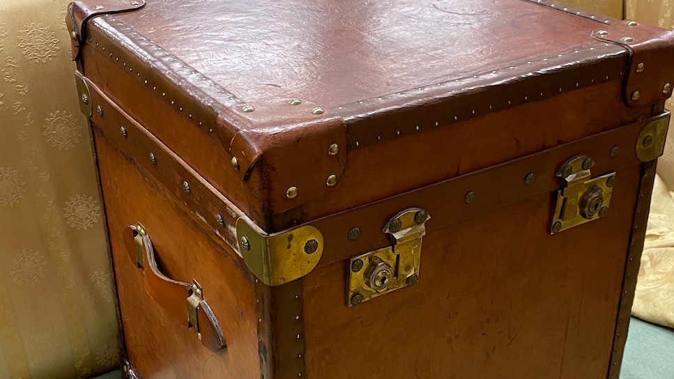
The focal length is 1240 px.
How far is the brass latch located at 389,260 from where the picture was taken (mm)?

1093 mm

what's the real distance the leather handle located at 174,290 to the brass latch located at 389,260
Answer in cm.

22.7 cm

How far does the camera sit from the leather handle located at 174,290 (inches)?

46.7 in

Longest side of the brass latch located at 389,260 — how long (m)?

0.105 m

